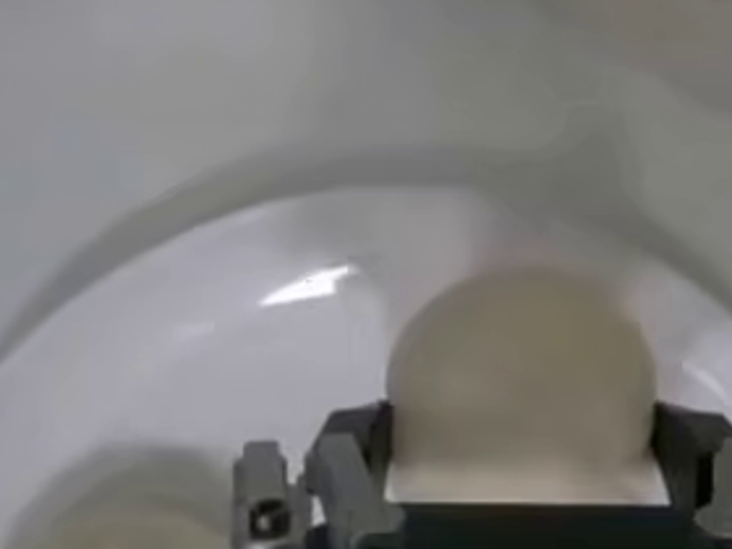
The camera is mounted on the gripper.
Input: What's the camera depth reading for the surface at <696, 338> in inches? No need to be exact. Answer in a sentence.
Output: In camera coordinates, the surface at <696, 338> has a depth of 11 inches.
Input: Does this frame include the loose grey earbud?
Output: No
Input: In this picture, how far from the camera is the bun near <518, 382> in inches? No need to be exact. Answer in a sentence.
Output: The bun near <518, 382> appears at a camera distance of 8 inches.
